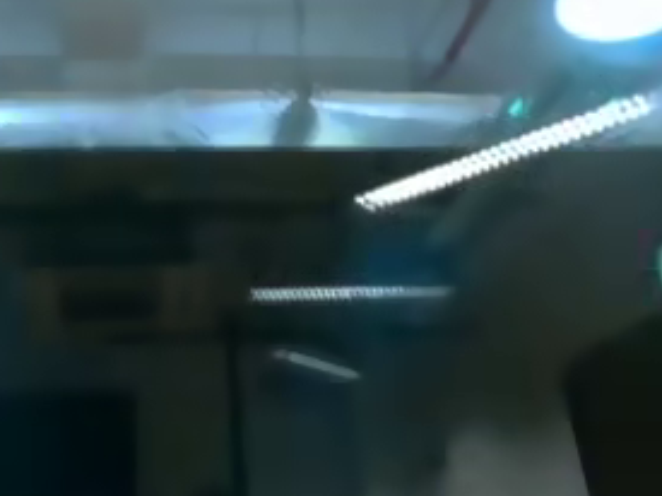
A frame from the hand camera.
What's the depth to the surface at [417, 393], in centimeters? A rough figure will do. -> 77 centimeters
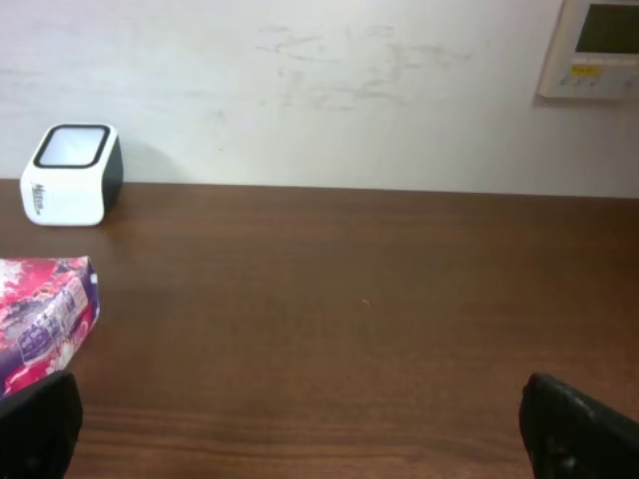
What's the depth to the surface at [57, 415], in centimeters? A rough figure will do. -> 8 centimeters
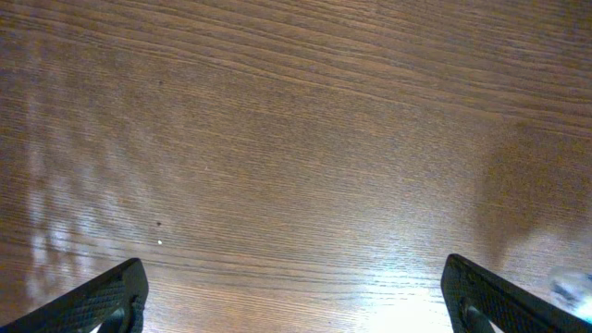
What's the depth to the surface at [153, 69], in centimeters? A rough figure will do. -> 20 centimeters
